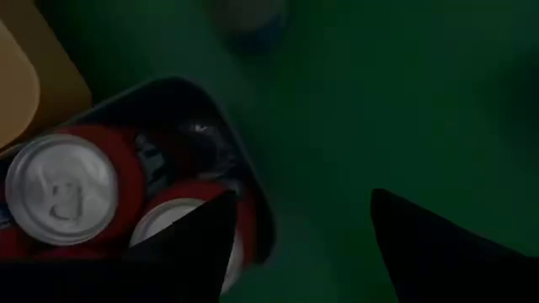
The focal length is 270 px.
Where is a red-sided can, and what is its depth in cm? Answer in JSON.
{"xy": [184, 197], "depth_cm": 14.3}
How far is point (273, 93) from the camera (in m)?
0.258
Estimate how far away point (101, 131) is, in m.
0.144
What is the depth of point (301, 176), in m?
0.265
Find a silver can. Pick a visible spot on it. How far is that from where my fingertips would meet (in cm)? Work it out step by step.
Where the fingertips would meet: at (296, 199), depth ≈ 10.9 cm
Silver can: at (61, 179), depth ≈ 13.8 cm
Forward = object depth - fingertip depth = 13.8 - 10.9 = 2.9 cm
Right of the fingertips ≈ -11.7 cm
Down from the fingertips ≈ -0.5 cm
Total distance = sqrt(forward^2 + right^2 + down^2) = sqrt(2.9^2 + (-11.7)^2 + (-0.5)^2) = 12.1 cm
